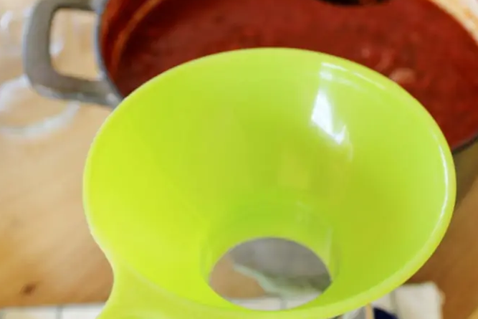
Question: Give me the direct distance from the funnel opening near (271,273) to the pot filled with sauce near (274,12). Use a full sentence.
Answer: The real-world distance between the funnel opening near (271,273) and the pot filled with sauce near (274,12) is approximately 7.6 in.

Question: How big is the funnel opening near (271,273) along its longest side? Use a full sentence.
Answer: Measured along its longest side, the funnel opening near (271,273) is about 2.2 in.

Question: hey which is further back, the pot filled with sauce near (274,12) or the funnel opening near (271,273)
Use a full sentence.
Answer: Between the pot filled with sauce near (274,12) and the funnel opening near (271,273), the object deeper in the scene is the pot filled with sauce.

